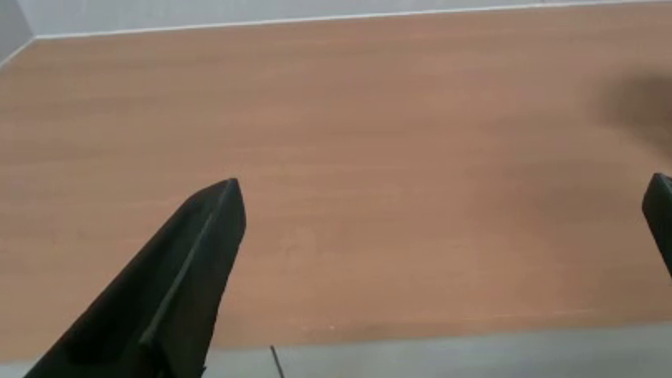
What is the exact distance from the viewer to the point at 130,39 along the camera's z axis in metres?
0.815

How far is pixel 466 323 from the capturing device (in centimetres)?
34.1

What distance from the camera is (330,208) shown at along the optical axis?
453mm

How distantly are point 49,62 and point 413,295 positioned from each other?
0.642 m

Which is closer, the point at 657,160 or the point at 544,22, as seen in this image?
the point at 657,160

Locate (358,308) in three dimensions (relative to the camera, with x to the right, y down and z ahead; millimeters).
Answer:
(17, 81, 363)

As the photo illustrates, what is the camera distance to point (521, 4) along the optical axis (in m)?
0.774

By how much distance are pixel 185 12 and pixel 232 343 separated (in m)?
0.610

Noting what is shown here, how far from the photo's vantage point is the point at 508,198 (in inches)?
17.01

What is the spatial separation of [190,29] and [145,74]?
0.148 m

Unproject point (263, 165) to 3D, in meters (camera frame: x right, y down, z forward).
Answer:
(-0.064, -0.021, 0.517)

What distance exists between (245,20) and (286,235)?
49.2 cm

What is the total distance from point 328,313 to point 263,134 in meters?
0.250

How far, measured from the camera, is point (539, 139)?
0.496 meters

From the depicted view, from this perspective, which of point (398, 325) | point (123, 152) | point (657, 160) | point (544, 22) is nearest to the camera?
point (398, 325)

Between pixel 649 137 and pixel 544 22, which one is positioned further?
pixel 544 22

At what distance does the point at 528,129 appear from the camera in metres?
0.511

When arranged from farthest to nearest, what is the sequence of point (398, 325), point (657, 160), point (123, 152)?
point (123, 152)
point (657, 160)
point (398, 325)

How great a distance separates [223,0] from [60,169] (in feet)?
1.231

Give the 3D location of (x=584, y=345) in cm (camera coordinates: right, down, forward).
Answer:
(16.9, 10.6, 34.0)

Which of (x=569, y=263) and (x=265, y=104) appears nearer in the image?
(x=569, y=263)

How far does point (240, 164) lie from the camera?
1.718 ft

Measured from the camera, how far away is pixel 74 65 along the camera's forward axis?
757 millimetres
